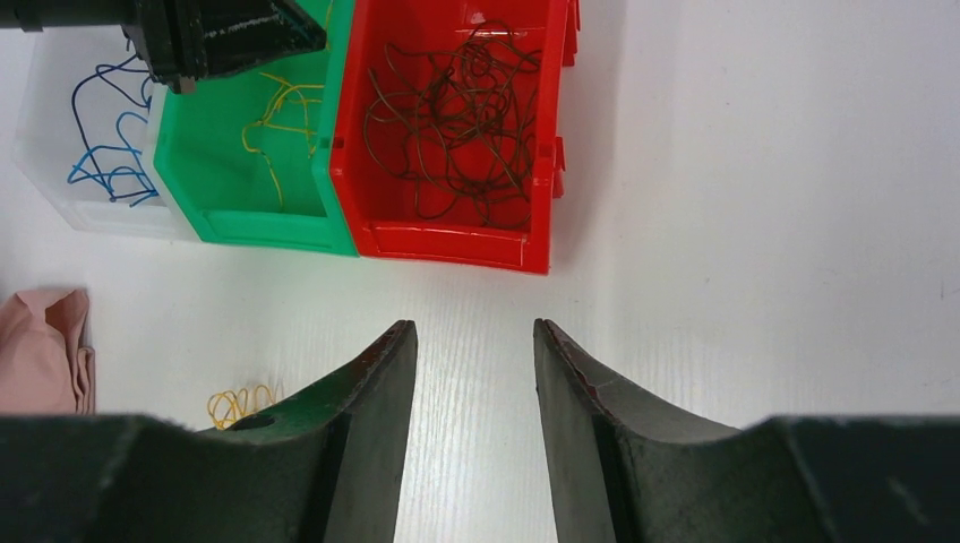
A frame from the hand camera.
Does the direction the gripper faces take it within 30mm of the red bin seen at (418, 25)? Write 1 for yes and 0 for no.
0
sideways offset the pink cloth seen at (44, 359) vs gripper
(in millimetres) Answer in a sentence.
I'd say 344mm to the left.
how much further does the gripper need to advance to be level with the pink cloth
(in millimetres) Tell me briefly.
110mm in the pointing direction.
